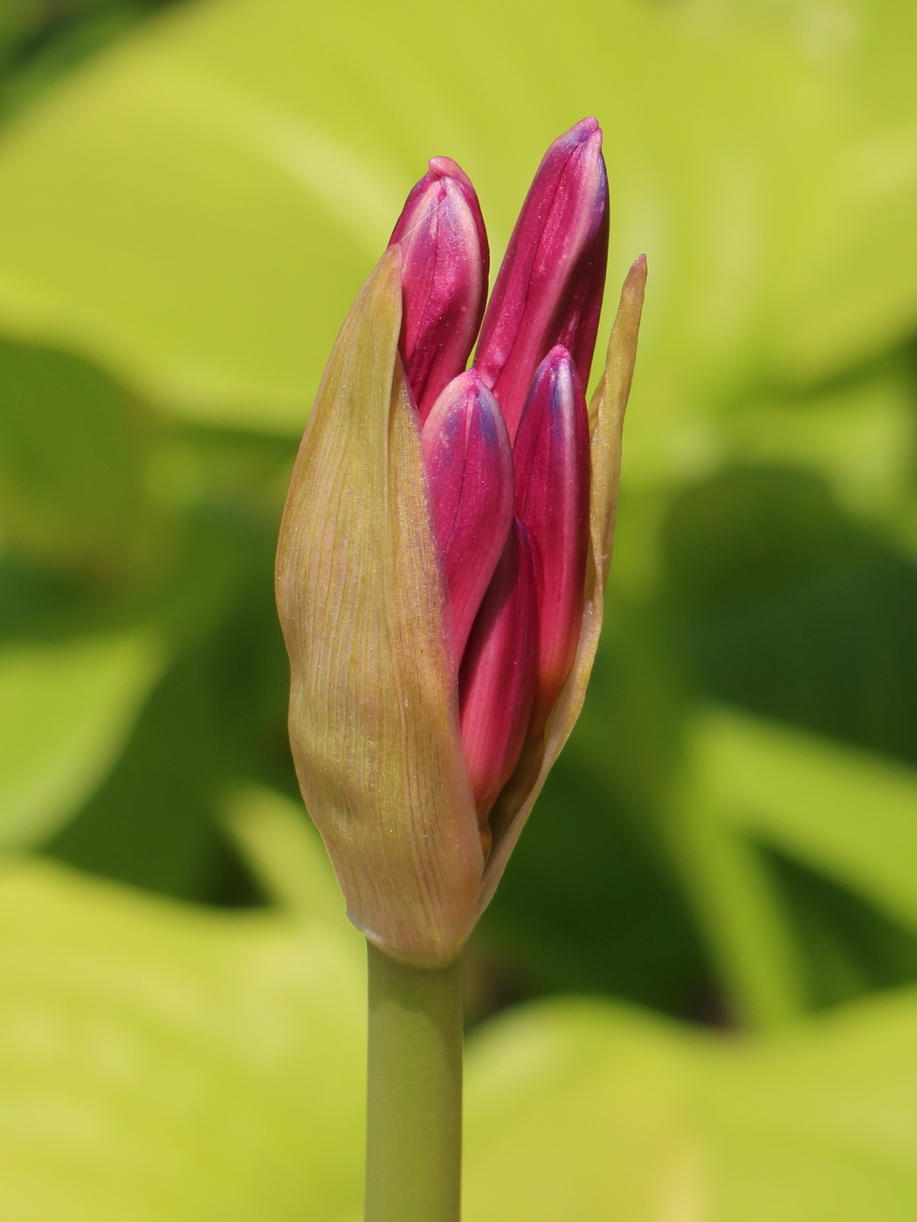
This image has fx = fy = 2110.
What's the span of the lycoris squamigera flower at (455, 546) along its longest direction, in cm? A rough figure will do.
7 centimetres
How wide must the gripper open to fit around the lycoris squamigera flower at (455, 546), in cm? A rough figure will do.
3 centimetres
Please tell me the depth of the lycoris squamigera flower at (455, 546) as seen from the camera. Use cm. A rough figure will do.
18 centimetres
